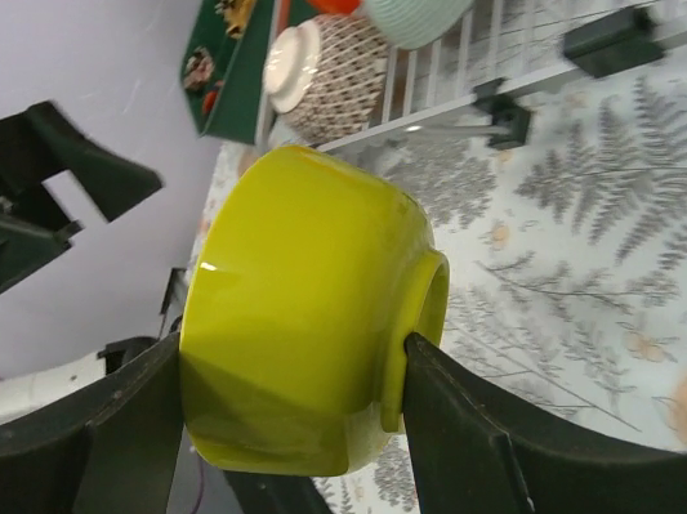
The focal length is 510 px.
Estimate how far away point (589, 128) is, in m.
0.29
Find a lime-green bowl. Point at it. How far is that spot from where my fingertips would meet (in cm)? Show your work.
Where the fingertips would meet: at (296, 341), depth ~ 14.9 cm
Lime-green bowl: at (319, 271), depth ~ 12.7 cm
Ahead = object depth - fingertip depth = 12.7 - 14.9 = -2.2 cm
Right of the fingertips ~ 0.6 cm
Down from the fingertips ~ -2.0 cm
Straight-line distance = sqrt(ahead**2 + right**2 + down**2) = sqrt((-2.2)**2 + 0.6**2 + (-2.0)**2) = 3.0 cm
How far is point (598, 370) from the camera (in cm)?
26.2
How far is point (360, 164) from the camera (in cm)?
47.5
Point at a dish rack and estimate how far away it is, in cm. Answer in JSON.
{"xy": [502, 57], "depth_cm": 34.8}
